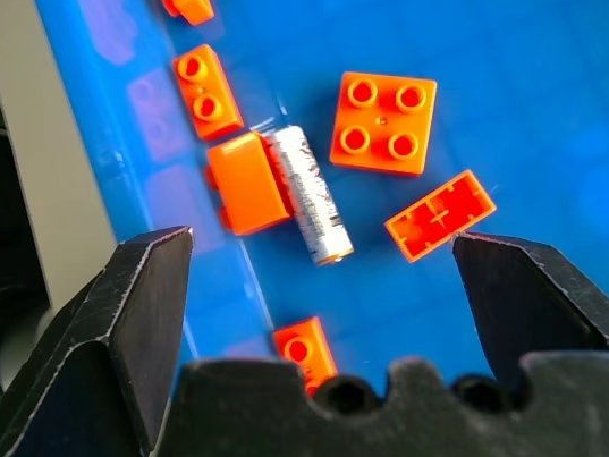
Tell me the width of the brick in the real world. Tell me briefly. The estimated width of the brick is 20 mm.
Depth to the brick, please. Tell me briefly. The brick sits 151 mm from the camera.
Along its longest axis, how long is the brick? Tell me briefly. Based on the photo, the length of the brick is estimated at 32 mm.
